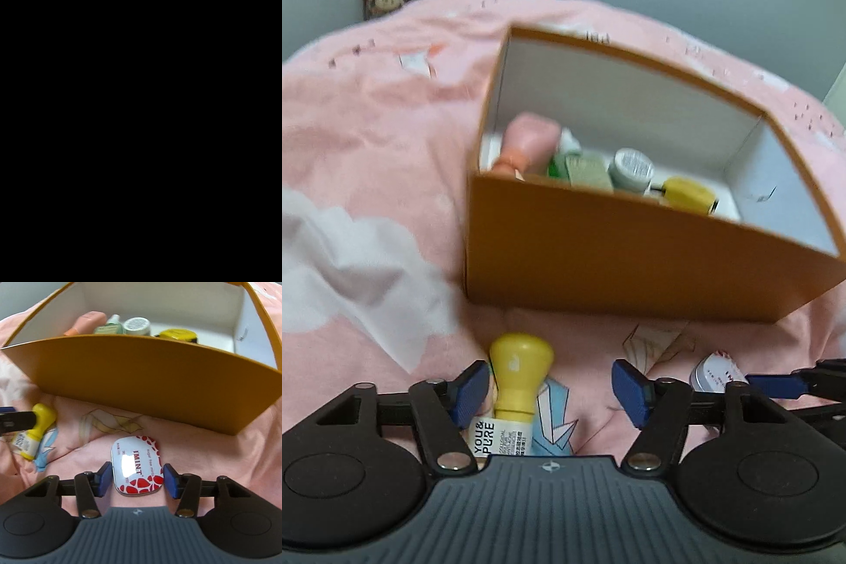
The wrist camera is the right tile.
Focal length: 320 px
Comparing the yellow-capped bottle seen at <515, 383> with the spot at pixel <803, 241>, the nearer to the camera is the yellow-capped bottle seen at <515, 383>.
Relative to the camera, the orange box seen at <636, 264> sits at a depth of 18 cm.
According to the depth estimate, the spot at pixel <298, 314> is 10 cm from the camera.
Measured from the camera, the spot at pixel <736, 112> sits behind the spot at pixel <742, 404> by 21 cm.
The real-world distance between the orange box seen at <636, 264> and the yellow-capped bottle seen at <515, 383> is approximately 9 cm.
